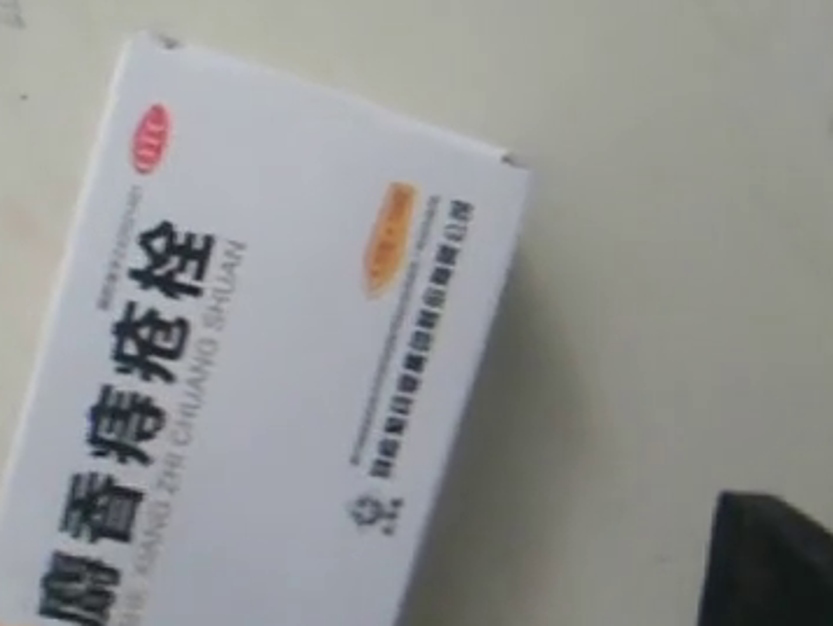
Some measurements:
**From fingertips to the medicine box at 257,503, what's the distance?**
3.9 cm

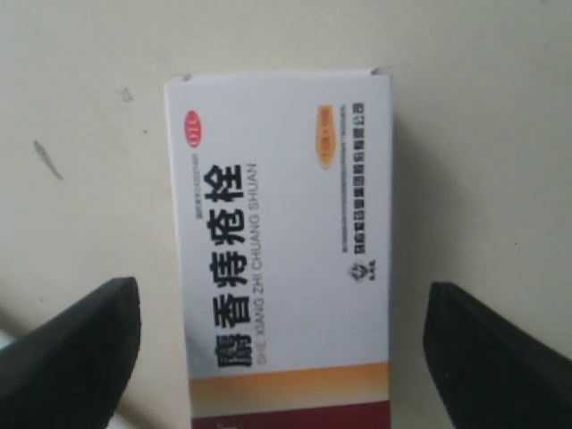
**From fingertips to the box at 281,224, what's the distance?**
2.4 cm

